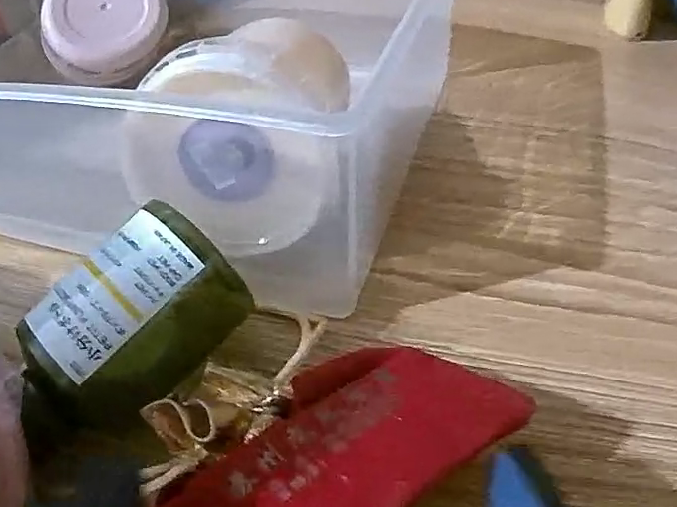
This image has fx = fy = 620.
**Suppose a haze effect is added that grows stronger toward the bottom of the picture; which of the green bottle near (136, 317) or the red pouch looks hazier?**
the red pouch

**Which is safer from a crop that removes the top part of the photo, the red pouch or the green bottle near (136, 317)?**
the red pouch

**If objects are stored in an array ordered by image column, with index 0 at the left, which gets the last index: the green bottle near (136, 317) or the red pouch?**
the red pouch

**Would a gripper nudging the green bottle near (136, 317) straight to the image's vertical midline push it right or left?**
right

